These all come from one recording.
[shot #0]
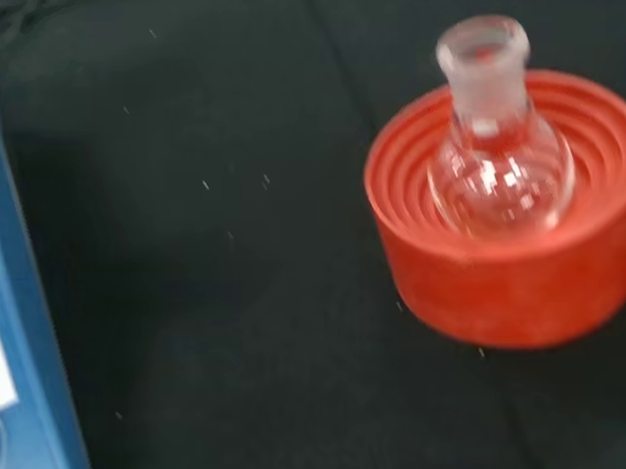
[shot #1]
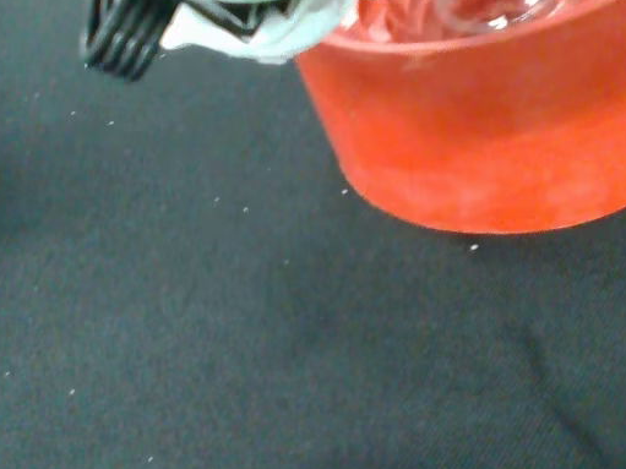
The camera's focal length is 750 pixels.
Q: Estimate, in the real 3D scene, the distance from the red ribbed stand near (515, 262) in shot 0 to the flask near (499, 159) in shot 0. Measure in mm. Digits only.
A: 38
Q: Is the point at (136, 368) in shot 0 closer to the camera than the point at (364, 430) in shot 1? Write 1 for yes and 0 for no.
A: 0
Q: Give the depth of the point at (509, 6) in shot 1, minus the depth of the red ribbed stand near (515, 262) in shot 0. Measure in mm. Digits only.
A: -64
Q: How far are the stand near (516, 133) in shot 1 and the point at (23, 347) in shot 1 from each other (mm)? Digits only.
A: 127
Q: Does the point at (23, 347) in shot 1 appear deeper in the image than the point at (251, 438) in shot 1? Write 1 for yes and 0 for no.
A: 1
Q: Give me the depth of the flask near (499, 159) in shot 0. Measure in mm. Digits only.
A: 246
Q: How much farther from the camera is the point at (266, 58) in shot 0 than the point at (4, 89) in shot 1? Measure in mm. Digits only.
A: 155
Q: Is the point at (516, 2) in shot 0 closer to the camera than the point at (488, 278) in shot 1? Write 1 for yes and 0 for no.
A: 0
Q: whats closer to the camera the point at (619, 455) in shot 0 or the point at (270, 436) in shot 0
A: point at (619, 455) in shot 0
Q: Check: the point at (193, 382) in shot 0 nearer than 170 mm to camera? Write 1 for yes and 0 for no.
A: 0
